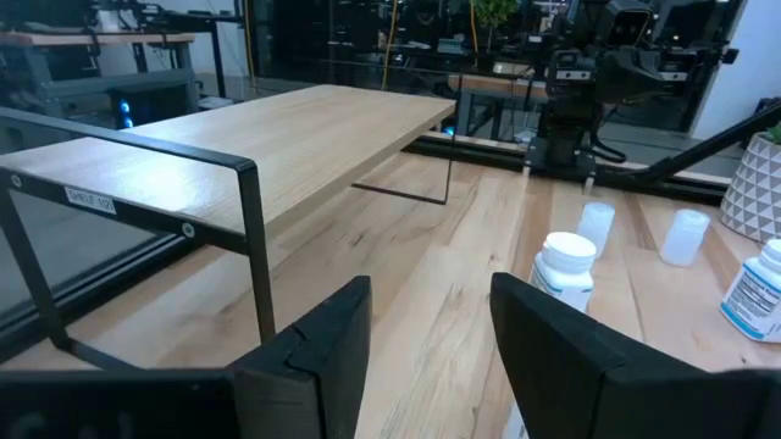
With the camera turning rightward, would whatever is at the centre of the current view leave the shot later or earlier than the white bottle at <749, 304>? -> Earlier
Counting objects from the left edge of the photo, would the white bottle at <749, 304> be counted before the small white-capped medicine bottle at <565, 257>? -> No
Would the small white-capped medicine bottle at <565, 257> have to move leftward in the picture to reach its centre? -> Yes
